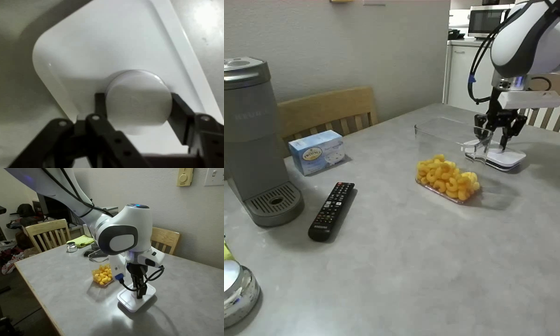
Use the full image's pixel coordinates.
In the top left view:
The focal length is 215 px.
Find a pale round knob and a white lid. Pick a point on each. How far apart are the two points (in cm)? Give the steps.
Pale round knob: pixel (138, 102), depth ≈ 15.9 cm
White lid: pixel (102, 43), depth ≈ 15.2 cm
Offset across the image ≈ 5.0 cm
Depth offset = 15.9 - 15.2 = 0.7 cm
Distance = √(offset across the image² + depth offset²) = √(5.0² + 0.7²) = 5.0 cm
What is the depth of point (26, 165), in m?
0.09
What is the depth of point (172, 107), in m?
0.16
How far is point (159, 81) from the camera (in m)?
0.15
